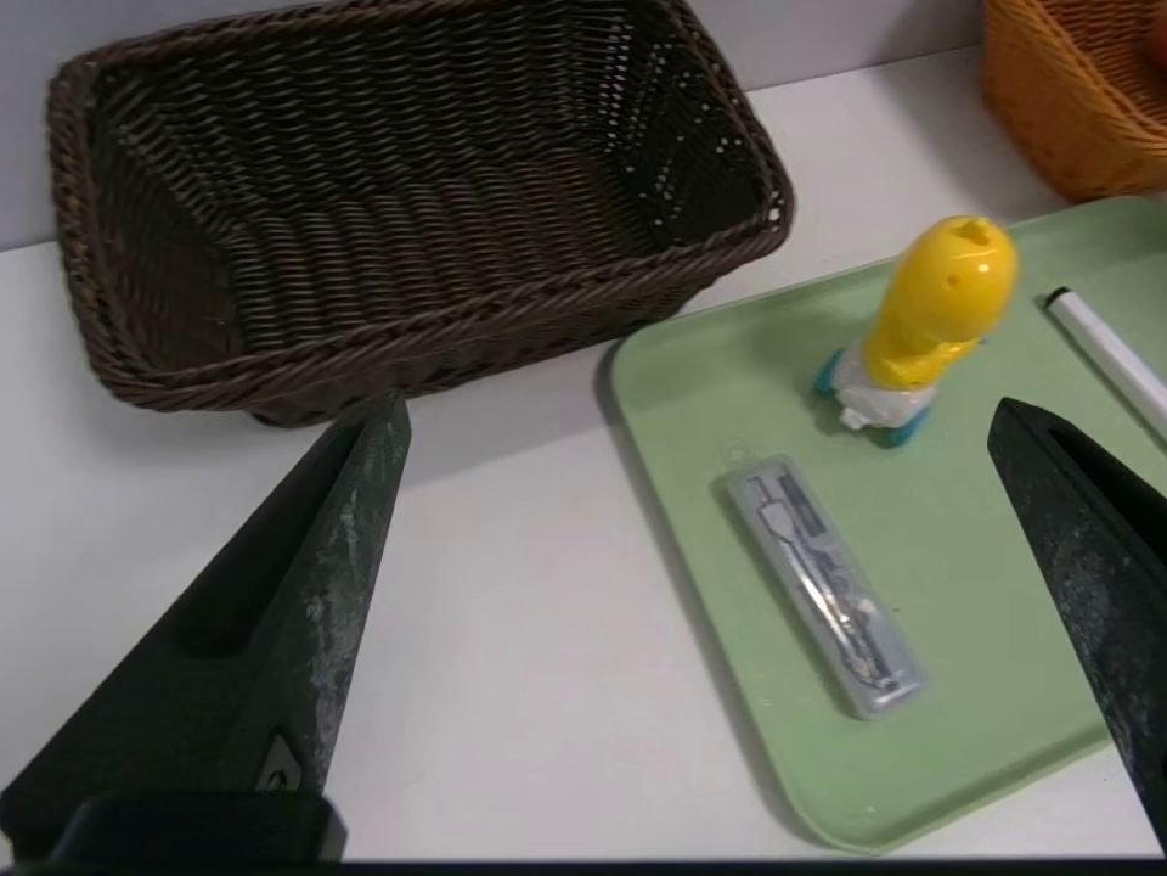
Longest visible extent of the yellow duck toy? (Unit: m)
0.117m
